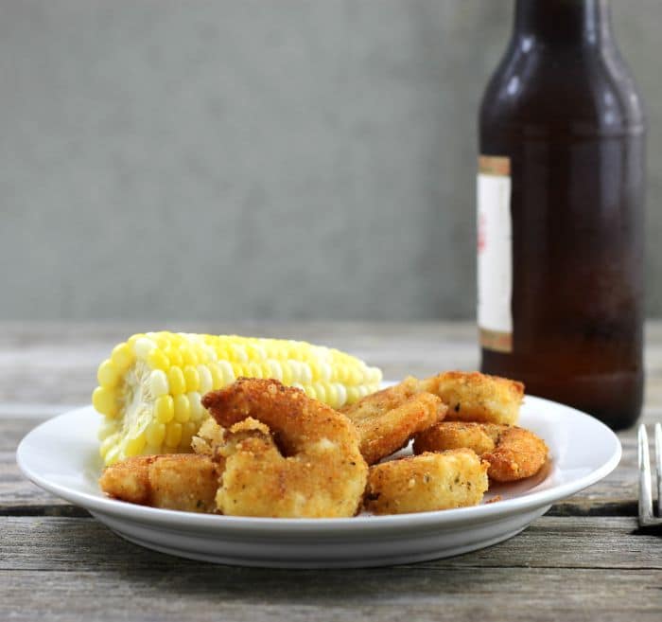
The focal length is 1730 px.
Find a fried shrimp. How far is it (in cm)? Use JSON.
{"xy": [284, 453], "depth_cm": 49.4}
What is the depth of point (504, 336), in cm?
72.0
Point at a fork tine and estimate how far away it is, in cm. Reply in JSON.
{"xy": [644, 477], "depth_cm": 56.4}
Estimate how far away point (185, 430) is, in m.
0.58
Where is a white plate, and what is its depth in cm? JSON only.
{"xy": [328, 539], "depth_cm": 47.4}
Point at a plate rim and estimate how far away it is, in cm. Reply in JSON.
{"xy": [323, 523], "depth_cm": 46.4}
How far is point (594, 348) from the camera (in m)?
0.71
